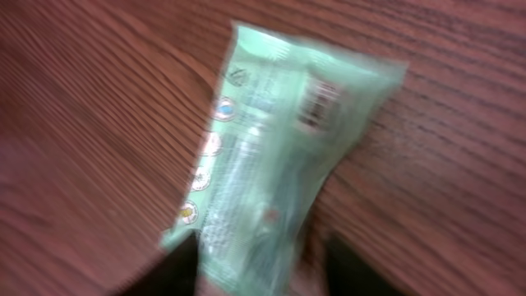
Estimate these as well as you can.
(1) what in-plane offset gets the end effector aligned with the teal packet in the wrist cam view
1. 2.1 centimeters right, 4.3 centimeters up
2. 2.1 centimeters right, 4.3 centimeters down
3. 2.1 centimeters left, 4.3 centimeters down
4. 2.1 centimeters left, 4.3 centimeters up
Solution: 1. 2.1 centimeters right, 4.3 centimeters up
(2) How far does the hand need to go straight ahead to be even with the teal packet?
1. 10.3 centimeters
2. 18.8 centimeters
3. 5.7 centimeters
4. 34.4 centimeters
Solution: 3. 5.7 centimeters
